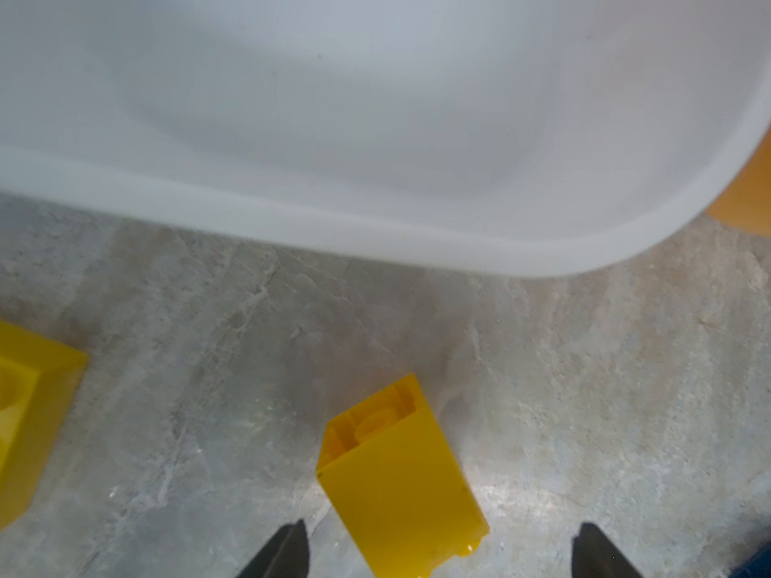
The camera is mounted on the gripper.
Input: Is the gripper to the right or left of the white plastic tub at <499, 105> in the image?
(1) left
(2) right
Output: 1
Input: Which vertical image direction gets the gripper out of the way of the white plastic tub at <499, 105>?
(1) up
(2) down
Output: 2
Input: Looking at this image, if the gripper moves 43mm forward, will the fingertips travel beyond the white plastic tub at <499, 105>?
(1) No
(2) Yes
Output: 1
